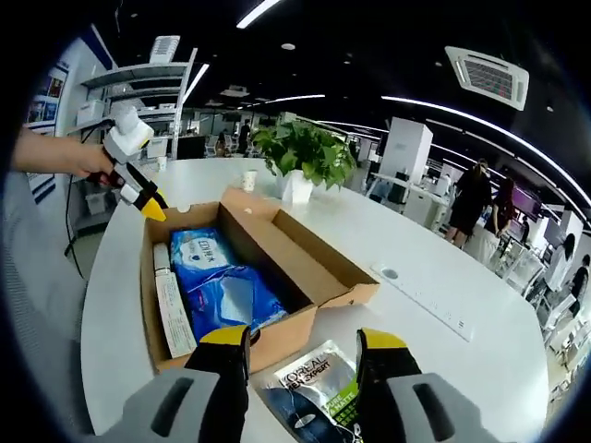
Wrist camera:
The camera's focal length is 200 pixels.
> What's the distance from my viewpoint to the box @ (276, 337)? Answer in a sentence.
Looking through the camera, the box @ (276, 337) is about 159 mm away.
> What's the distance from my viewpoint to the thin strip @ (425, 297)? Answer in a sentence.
Looking through the camera, the thin strip @ (425, 297) is about 358 mm away.
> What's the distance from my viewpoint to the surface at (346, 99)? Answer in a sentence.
Looking through the camera, the surface at (346, 99) is about 4280 mm away.
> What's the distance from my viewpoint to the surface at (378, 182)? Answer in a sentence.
Looking through the camera, the surface at (378, 182) is about 3723 mm away.
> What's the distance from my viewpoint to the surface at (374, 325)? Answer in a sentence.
Looking through the camera, the surface at (374, 325) is about 278 mm away.
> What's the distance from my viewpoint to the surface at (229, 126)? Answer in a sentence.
Looking through the camera, the surface at (229, 126) is about 5199 mm away.
